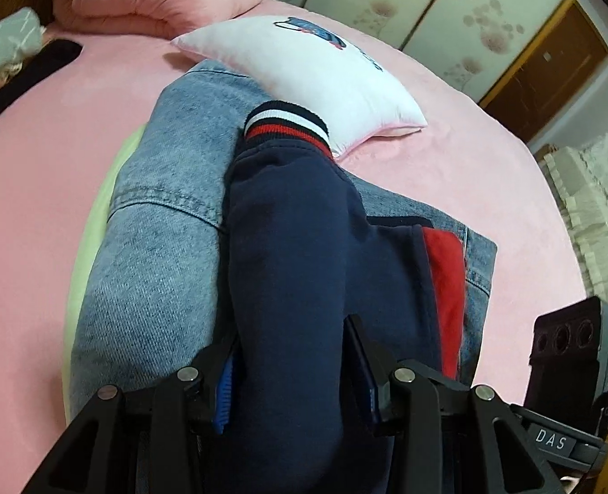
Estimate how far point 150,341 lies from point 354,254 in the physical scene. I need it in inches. 4.0in
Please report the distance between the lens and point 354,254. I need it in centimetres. 13.6cm
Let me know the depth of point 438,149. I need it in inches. 21.8in
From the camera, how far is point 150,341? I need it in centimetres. 9.3cm
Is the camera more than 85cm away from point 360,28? yes
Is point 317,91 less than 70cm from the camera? yes
